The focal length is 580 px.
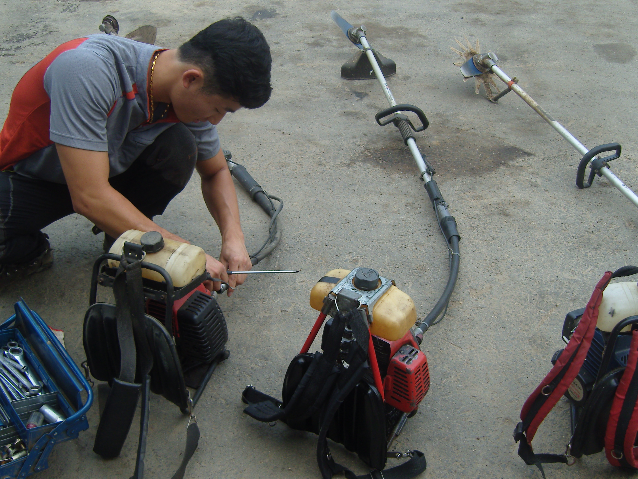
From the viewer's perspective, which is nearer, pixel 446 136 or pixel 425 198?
pixel 425 198

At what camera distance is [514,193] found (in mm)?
3265

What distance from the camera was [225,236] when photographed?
2323 millimetres

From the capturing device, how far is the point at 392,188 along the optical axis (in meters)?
3.29

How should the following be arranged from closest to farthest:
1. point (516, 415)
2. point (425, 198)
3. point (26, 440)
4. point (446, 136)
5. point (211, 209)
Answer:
point (26, 440), point (516, 415), point (211, 209), point (425, 198), point (446, 136)

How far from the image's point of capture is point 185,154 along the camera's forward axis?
2.37 metres

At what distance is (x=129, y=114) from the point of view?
2120 millimetres

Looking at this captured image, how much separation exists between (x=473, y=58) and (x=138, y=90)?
282 cm

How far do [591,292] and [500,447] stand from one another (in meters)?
1.04

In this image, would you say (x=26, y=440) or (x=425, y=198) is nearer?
(x=26, y=440)

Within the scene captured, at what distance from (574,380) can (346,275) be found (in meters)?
0.79

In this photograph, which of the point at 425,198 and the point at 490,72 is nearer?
the point at 425,198

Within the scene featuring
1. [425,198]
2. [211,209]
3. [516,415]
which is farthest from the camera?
[425,198]

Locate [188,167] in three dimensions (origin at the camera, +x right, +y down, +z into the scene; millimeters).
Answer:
(-546, -297, 2420)

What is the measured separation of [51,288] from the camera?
2.51 metres

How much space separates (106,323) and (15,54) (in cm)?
390

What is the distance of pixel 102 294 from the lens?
99.2 inches

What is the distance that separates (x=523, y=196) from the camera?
3.25m

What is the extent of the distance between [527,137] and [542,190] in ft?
2.23

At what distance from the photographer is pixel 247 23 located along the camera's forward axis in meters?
2.03

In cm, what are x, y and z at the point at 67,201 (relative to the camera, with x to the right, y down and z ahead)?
(-103, -16, 237)

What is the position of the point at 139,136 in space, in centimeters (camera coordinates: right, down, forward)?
(-70, -40, 225)

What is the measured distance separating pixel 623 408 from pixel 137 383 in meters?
1.40
